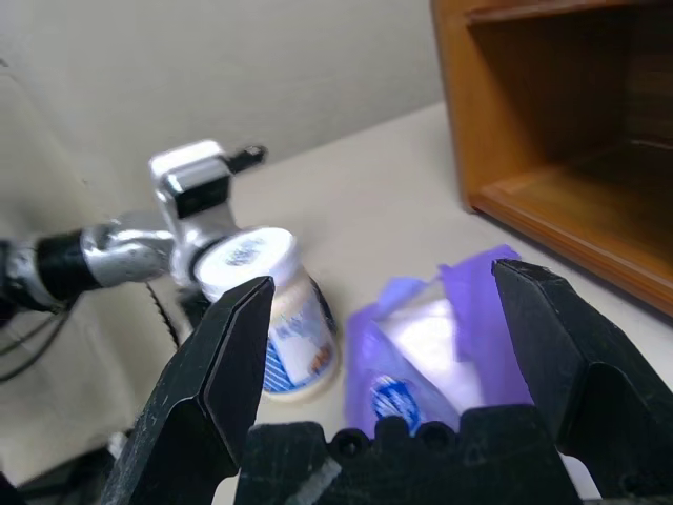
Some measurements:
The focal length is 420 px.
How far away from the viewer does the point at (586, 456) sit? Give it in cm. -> 7.2
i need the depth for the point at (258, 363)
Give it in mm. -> 92
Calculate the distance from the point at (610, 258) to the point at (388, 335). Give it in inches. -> 6.1
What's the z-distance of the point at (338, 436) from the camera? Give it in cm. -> 6.3
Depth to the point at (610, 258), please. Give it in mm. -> 241
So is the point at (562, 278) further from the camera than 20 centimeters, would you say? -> no
